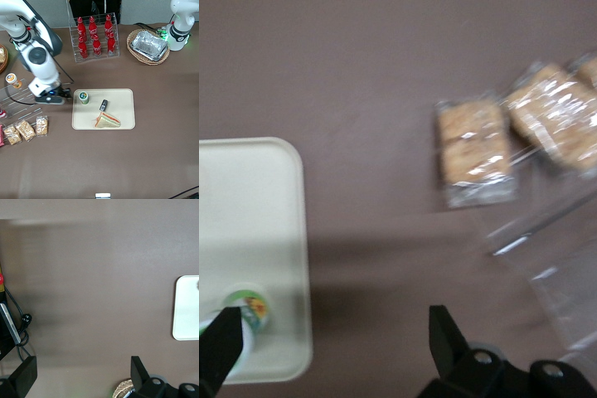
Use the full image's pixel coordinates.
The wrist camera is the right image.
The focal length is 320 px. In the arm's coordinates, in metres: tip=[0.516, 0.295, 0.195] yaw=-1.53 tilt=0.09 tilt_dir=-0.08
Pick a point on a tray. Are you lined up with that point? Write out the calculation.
Tray: at (206, 208)
Where the gripper would land: (349, 240)
Error right in the picture ≈ -0.155 m
Error up in the picture ≈ 0.039 m
Picture right, in the arm's axes = (cos(yaw), sin(yaw)) = (cos(-1.53), sin(-1.53)) = (0.041, -0.999)
Picture up, in the arm's axes = (-sin(yaw), cos(yaw)) = (0.999, 0.041)
Move = error right × picture right + error up × picture up = -0.155 × (0.041, -0.999) + 0.039 × (0.999, 0.041) = (0.033, 0.156) m
Target = tip + move = (0.516, 0.295) + (0.033, 0.156) = (0.549, 0.451) m
Length of the move = √(0.033² + 0.156²) = 0.159 m
Lined up (within 0.02 m)? 0.159 ≥ 0.02, so no
